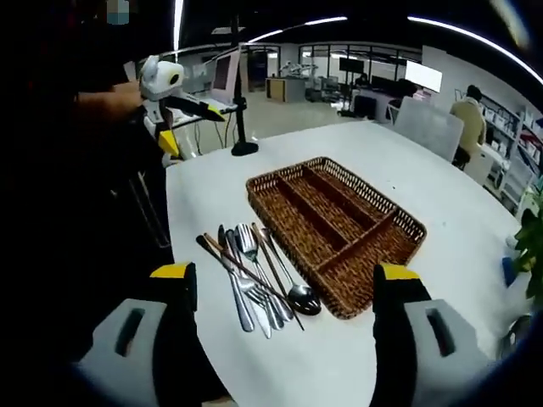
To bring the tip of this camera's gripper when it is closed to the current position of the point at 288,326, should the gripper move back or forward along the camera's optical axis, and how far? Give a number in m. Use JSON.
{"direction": "forward", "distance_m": 0.076}

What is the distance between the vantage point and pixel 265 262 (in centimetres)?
29.8

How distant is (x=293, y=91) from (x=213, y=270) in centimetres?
517.4

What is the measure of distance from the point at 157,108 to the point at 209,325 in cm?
36.2

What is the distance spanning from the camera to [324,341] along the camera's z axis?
18.3 centimetres

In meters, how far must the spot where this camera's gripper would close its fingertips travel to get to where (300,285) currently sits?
0.17

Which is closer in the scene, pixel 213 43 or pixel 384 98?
pixel 384 98

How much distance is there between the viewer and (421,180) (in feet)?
1.70

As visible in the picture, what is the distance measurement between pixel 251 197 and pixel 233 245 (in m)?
0.12

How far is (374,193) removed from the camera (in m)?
0.40

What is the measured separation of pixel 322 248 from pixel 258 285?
13.7 centimetres

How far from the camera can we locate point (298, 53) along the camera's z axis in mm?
5105

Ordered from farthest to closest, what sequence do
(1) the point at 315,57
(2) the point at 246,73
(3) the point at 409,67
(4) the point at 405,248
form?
(2) the point at 246,73, (1) the point at 315,57, (3) the point at 409,67, (4) the point at 405,248

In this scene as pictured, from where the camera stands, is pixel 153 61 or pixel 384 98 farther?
pixel 384 98

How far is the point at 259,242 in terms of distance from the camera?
33.1cm

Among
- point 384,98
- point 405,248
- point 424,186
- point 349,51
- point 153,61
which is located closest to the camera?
point 153,61

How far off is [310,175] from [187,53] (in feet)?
22.99

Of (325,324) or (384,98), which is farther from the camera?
(384,98)

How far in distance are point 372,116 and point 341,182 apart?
14.251 feet

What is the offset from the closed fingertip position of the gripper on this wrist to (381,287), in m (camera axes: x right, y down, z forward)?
(0.043, -0.003, -0.052)

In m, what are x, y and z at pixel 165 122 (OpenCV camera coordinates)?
(-0.190, -0.111, 0.235)

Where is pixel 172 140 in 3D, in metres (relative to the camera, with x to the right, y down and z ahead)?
(-0.166, -0.076, 0.232)

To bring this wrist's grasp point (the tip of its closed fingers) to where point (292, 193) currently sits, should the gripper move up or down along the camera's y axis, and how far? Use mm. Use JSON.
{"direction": "up", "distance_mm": 47}

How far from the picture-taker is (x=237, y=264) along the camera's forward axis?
0.943ft

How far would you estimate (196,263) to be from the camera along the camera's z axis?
280 millimetres

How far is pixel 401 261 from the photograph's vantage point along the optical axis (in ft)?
0.91

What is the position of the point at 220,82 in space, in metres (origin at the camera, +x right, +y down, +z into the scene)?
(-0.277, -0.491, 0.682)
